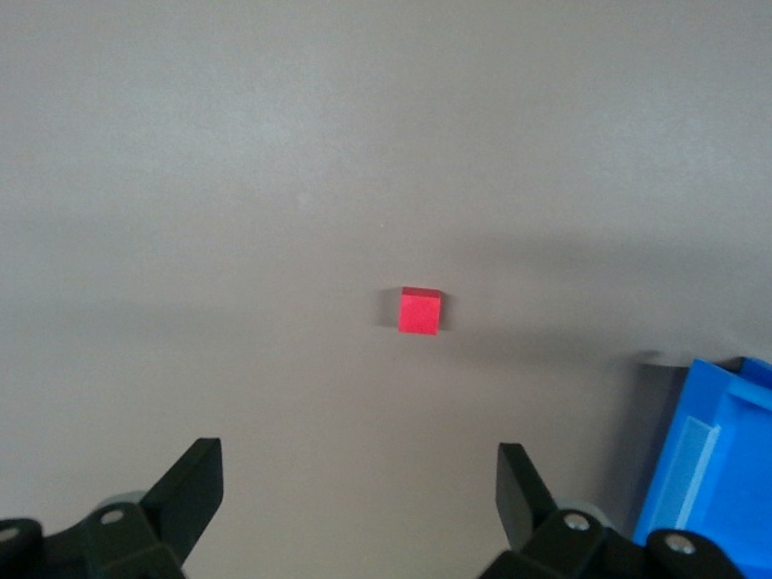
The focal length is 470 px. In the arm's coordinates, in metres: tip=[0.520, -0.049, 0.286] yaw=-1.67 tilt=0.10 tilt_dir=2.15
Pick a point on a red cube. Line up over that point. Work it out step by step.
Red cube: at (419, 306)
Where the gripper would land: (399, 323)
Error right in the image ~ 0.018 m
Error up in the image ~ 0.015 m
Image right, in the arm's axes = (cos(yaw), sin(yaw)) = (cos(-1.67), sin(-1.67)) = (-0.099, -0.995)
Image up, in the arm's axes = (-sin(yaw), cos(yaw)) = (0.995, -0.099)
Move = error right * image right + error up * image up = 0.018 * (-0.099, -0.995) + 0.015 * (0.995, -0.099) = (0.013, -0.019) m
New position = tip + move = (0.520, -0.049) + (0.013, -0.019) = (0.533, -0.068) m
Distance to move = sqrt(0.013**2 + (-0.019)**2) = 0.023 m
Lined up before the move (within 0.02 m)? 0.023 >= 0.02, so no
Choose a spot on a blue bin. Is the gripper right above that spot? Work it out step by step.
Blue bin: at (712, 483)
Where the gripper would land: (399, 323)
Error right in the image ~ 0.263 m
Error up in the image ~ -0.136 m
Image right, in the arm's axes = (cos(yaw), sin(yaw)) = (cos(-1.67), sin(-1.67)) = (-0.099, -0.995)
Image up, in the arm's axes = (-sin(yaw), cos(yaw)) = (0.995, -0.099)
Move = error right * image right + error up * image up = 0.263 * (-0.099, -0.995) + (-0.136) * (0.995, -0.099) = (-0.161, -0.248) m
New position = tip + move = (0.520, -0.049) + (-0.161, -0.248) = (0.359, -0.297) m
Distance to move = sqrt((-0.161)**2 + (-0.248)**2) = 0.296 m
Lined up (within 0.02 m)? 0.296 >= 0.02, so no
